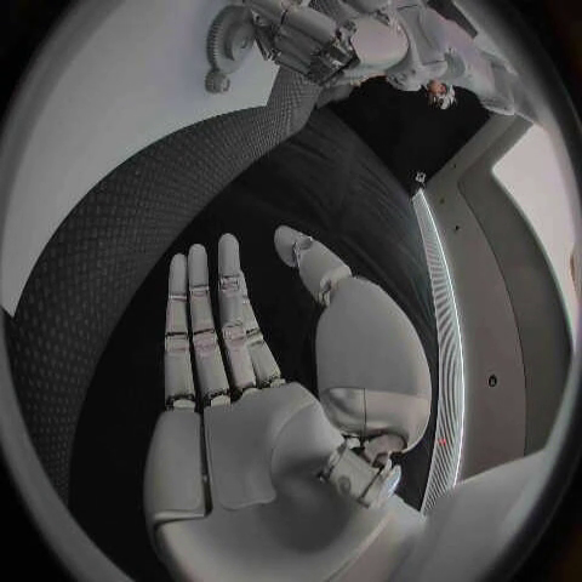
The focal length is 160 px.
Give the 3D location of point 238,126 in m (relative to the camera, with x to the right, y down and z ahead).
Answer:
(-0.077, -0.208, 0.202)

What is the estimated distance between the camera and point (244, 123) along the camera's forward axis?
209mm

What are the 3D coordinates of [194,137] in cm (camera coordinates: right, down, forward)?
(-10.6, -14.1, 13.8)

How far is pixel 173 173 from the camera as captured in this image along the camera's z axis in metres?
0.143

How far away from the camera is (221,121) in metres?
0.160

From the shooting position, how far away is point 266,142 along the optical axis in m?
0.341

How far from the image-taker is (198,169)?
181 millimetres

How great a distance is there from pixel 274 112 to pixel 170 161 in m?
0.268

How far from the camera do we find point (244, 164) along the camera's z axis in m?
0.310

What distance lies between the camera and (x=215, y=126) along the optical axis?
0.157 metres

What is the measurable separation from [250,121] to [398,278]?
1.167m

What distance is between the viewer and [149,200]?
12.8 centimetres

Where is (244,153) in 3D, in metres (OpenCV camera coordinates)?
(-0.086, -0.222, 0.279)

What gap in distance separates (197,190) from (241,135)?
113 millimetres

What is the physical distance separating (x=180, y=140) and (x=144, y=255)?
0.400ft

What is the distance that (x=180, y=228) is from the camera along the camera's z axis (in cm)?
21.5
